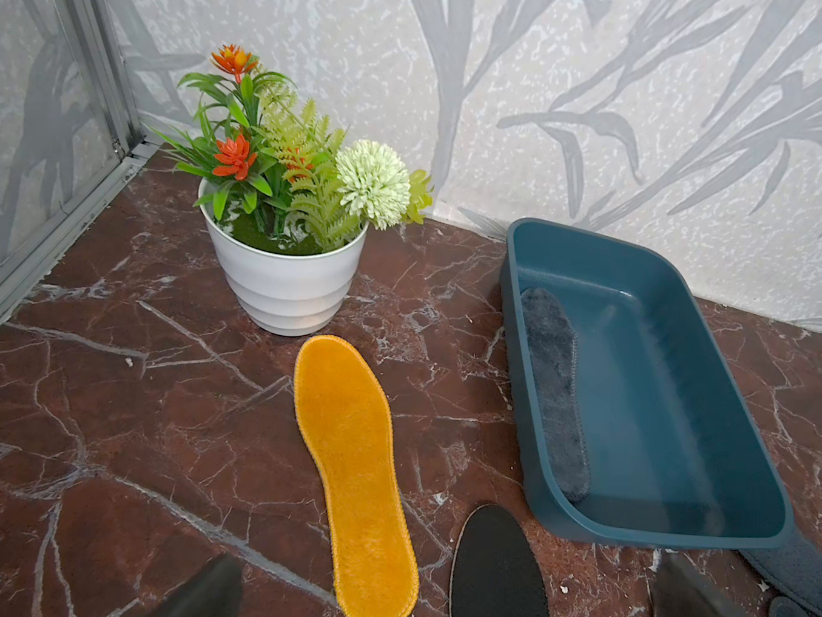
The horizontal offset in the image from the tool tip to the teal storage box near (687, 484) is 0.247 m right.
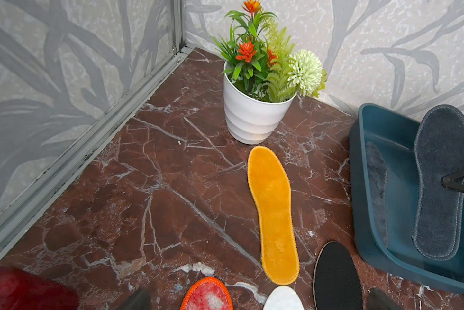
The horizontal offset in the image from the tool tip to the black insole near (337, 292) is 0.116 m right.
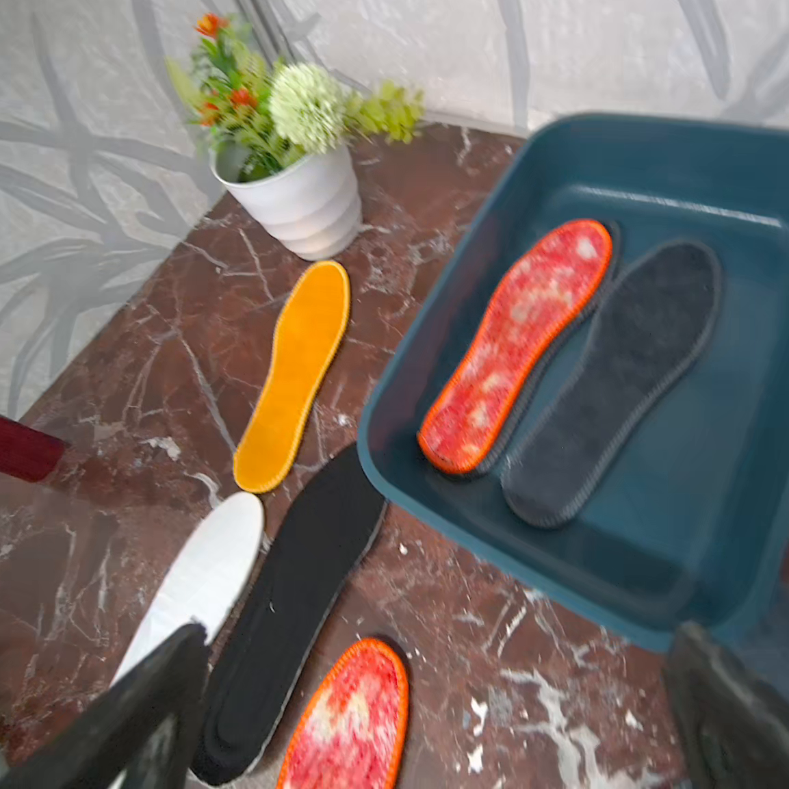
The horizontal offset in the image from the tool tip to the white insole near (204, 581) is 0.186 m left.
